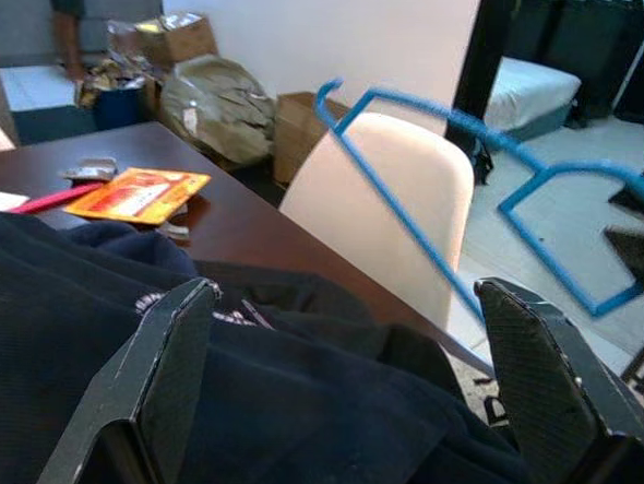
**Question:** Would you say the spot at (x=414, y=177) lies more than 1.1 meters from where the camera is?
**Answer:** no

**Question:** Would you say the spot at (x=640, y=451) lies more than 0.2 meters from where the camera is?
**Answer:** no

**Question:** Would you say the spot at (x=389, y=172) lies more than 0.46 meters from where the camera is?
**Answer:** yes

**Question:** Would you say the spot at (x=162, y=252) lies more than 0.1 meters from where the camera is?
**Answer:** yes

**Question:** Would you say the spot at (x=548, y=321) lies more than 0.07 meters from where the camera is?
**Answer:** yes

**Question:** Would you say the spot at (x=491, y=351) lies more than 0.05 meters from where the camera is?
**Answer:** yes

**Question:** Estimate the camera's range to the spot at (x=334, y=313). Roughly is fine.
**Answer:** ~0.39 meters

